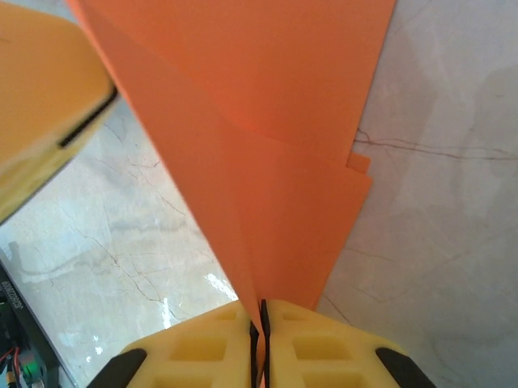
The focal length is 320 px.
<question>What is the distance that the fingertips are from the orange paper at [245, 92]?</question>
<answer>About 6.3 cm from the orange paper at [245, 92].</answer>
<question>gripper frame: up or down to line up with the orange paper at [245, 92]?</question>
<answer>Move up.</answer>
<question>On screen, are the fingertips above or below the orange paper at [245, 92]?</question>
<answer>In the picture, the fingertips are below the orange paper at [245, 92].</answer>
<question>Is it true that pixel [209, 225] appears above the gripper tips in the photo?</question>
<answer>Yes.</answer>
